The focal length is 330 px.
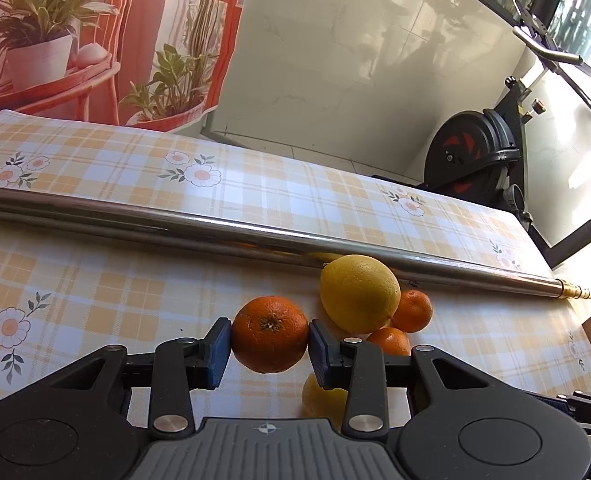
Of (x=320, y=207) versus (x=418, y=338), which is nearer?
(x=418, y=338)

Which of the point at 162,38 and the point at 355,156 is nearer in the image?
the point at 162,38

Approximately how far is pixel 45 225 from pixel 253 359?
0.21 meters

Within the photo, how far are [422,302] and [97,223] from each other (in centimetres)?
26.4

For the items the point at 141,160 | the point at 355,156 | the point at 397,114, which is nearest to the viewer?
the point at 141,160

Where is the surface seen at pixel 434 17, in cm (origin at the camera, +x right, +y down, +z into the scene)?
(60.3, -92.8, 106.9)

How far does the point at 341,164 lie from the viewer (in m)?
1.48

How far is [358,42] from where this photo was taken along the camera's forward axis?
3.705 ft

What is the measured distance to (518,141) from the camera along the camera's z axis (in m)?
0.94

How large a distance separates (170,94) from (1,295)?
80.4 cm

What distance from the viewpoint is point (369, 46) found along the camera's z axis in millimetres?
1146

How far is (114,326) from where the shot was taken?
0.19m

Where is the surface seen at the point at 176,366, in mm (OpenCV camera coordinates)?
(-32, 35, 82)

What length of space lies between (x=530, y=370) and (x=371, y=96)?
1.27 metres

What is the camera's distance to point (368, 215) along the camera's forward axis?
0.37m

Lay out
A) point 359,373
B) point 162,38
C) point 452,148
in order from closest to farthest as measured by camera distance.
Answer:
1. point 359,373
2. point 162,38
3. point 452,148

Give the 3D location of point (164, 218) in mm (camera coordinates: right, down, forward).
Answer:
(-97, -16, 232)

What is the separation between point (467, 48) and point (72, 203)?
1.60 metres

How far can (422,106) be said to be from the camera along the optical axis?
4.445 feet

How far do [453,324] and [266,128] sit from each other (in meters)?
1.21

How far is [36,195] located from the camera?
0.20m

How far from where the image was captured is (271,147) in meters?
1.36

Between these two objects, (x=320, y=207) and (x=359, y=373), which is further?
(x=320, y=207)
